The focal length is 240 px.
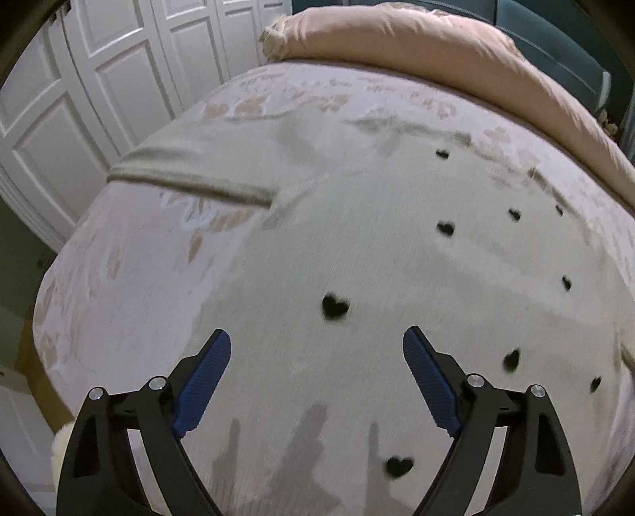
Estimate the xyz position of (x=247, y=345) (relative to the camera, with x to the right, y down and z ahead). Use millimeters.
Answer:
(-53, 60, 166)

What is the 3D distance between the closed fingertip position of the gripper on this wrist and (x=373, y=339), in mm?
62

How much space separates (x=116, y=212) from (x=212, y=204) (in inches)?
6.23

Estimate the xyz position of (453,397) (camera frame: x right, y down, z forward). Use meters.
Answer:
(0.045, 0.046, 0.064)

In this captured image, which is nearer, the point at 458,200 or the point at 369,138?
the point at 458,200

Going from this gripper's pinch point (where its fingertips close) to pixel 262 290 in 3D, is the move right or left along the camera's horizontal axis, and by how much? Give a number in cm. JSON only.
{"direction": "left", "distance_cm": 4.5}

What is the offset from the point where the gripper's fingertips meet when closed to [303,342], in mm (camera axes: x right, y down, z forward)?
(-11, 23, 38)

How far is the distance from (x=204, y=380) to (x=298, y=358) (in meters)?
0.09

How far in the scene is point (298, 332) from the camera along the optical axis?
0.17 metres

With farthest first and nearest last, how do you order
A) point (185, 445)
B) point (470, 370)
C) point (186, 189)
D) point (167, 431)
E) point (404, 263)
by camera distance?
point (186, 189) > point (404, 263) > point (470, 370) > point (185, 445) > point (167, 431)

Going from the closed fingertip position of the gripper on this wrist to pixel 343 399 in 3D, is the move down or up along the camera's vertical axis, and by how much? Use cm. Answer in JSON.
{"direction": "down", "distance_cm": 6.0}

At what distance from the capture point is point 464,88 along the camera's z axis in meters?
0.43

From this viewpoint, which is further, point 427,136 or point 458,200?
point 427,136

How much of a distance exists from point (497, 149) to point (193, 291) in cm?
49.3

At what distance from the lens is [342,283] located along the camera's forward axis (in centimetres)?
19.3

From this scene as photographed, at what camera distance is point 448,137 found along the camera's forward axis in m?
0.31

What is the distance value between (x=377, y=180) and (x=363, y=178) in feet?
0.05

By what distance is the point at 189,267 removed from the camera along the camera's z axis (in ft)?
0.64

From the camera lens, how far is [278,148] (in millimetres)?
278

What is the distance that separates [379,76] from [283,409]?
64.4 centimetres

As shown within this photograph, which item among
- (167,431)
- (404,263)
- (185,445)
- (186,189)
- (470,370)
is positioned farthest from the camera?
(186,189)

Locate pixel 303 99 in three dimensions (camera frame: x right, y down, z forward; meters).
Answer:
(-0.027, -0.280, 0.355)

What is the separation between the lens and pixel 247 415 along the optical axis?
5.50 inches

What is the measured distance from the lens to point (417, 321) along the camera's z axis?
180mm

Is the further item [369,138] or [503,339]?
[369,138]

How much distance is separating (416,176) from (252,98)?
0.33m

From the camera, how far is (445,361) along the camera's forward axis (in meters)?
0.08
